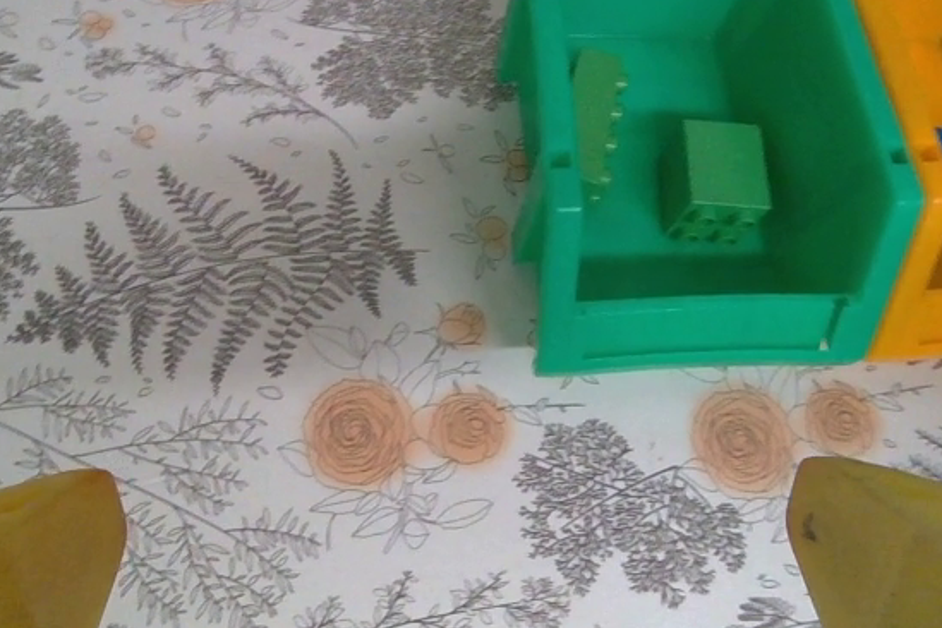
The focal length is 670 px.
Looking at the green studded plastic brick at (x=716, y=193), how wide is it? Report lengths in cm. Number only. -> 4.2
